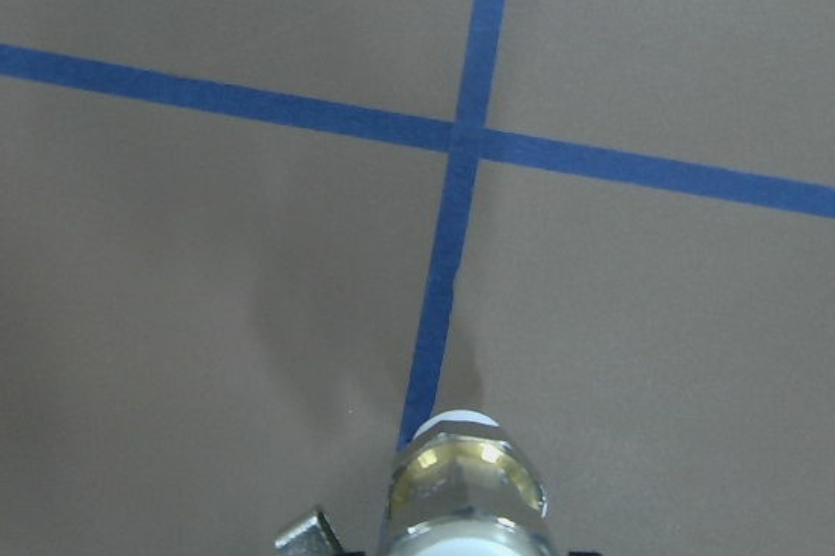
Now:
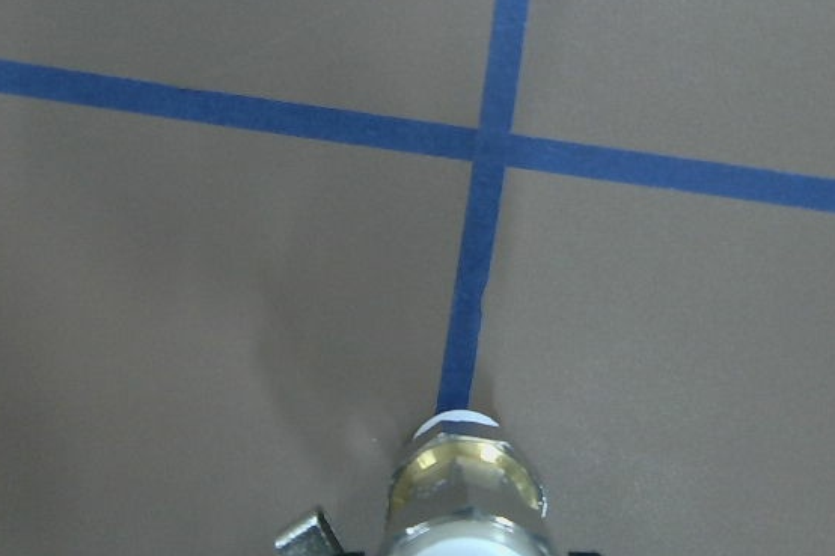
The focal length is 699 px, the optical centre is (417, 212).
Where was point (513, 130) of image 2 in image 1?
[487, 125]
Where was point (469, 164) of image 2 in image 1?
[445, 156]
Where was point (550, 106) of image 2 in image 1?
[522, 103]
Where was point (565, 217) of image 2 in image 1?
[534, 207]
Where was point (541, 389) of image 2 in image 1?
[507, 367]
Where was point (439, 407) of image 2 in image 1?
[413, 384]
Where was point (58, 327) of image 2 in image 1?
[56, 298]
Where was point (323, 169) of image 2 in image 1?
[309, 156]
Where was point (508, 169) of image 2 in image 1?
[481, 161]
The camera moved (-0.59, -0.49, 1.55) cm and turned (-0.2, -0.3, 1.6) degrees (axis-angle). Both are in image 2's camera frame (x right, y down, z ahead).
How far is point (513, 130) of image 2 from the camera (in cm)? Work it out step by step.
Match in image 1: (487, 125)
Lens distortion: small
Without the rotation = (487, 125) rotated by (0.2, 0.3, -1.6) degrees = (488, 121)
Disparity in x = 488 - 513 = -25 px
Pixels from centre = 488 - 417 = 71 px
Depth = (focal length * move right - pixels from centre * move ahead) / disparity = (699 * (-0.59) - 71 * 1.55) / (-25) = (-412.41 - 110.05) / (-25) = -522.46 / (-25) = 20.9 cm
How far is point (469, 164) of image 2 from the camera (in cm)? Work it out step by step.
Match in image 1: (445, 156)
Lens distortion: small
Without the rotation = (445, 156) rotated by (0.2, 0.3, -1.6) degrees = (447, 153)
Disparity in x = 447 - 469 = -22 px
Pixels from centre = 447 - 417 = 30 px
Depth = (focal length * move right - pixels from centre * move ahead) / disparity = (699 * (-0.59) - 30 * 1.55) / (-22) = (-412.41 - 46.5) / (-22) = -458.91 / (-22) = 20.9 cm
